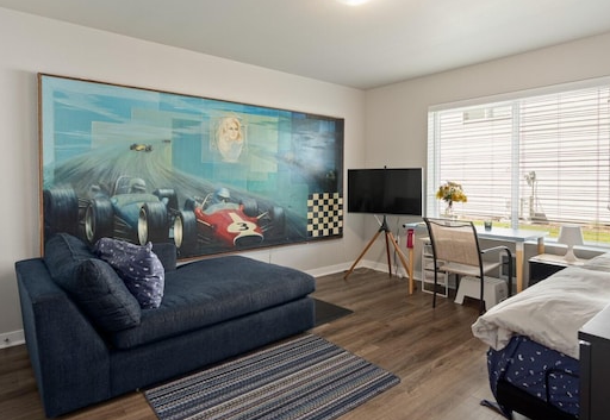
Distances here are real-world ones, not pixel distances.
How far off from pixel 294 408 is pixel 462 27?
319 cm

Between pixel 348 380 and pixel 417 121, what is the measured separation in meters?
3.50

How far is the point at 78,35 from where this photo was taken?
3.29 metres

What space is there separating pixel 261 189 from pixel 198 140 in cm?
91

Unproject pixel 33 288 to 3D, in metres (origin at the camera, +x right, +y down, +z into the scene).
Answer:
(-1.49, 0.43, 2.17)

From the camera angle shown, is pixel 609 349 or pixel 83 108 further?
pixel 83 108

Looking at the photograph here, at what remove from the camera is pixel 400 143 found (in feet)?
16.8

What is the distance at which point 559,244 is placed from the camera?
3.33 m

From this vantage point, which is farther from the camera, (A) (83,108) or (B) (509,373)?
(A) (83,108)

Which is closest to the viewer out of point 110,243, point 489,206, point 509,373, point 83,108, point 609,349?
point 609,349

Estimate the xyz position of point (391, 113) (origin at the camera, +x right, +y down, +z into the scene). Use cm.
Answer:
(117, -130, 520)

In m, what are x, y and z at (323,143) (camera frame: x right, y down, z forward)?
(0.25, -0.87, 5.06)

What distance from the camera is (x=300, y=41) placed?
361cm

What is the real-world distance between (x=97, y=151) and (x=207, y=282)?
1.52m

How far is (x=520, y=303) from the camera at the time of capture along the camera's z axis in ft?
5.89

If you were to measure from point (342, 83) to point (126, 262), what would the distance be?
3711mm

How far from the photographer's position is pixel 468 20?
3093 millimetres

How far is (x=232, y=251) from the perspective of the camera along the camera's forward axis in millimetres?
4262

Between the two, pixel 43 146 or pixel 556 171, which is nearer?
pixel 43 146

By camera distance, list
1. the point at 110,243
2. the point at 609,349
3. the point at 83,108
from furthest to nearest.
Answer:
the point at 83,108
the point at 110,243
the point at 609,349

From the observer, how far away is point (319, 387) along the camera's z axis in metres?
2.37

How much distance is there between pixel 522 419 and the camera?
201cm

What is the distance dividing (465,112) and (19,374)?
15.7 ft
